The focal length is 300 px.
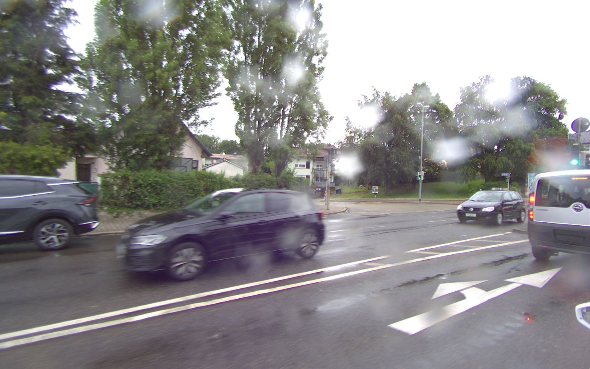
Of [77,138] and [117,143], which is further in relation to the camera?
[77,138]

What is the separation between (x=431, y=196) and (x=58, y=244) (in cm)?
4253

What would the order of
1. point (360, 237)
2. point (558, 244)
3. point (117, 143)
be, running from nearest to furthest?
point (558, 244) → point (360, 237) → point (117, 143)

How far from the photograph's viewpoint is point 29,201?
21.6 feet

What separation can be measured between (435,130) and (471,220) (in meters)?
39.4

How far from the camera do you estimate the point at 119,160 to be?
12.1 meters

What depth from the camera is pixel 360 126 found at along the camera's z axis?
1923 inches

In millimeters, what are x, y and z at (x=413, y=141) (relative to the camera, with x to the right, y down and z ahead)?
(18203, -6854, 47431)

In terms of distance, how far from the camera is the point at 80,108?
10.5 metres

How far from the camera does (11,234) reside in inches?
256

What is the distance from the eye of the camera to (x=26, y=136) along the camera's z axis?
10268 millimetres

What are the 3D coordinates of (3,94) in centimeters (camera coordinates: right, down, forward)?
(-1011, -304, 1043)

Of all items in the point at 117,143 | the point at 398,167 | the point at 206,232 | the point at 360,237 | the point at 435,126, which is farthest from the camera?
the point at 435,126

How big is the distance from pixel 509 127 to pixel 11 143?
162 feet

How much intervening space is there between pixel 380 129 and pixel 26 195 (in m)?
41.3

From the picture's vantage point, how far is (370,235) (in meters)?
8.91

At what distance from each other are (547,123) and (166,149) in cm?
5754

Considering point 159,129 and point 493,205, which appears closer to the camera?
point 159,129

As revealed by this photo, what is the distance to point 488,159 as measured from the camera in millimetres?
41382

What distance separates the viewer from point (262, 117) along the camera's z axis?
660 inches

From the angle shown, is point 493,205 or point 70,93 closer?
point 70,93

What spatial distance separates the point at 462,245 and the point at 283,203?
4.84m

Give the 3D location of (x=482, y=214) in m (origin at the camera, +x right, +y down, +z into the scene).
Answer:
(8.01, 1.14, 13.08)
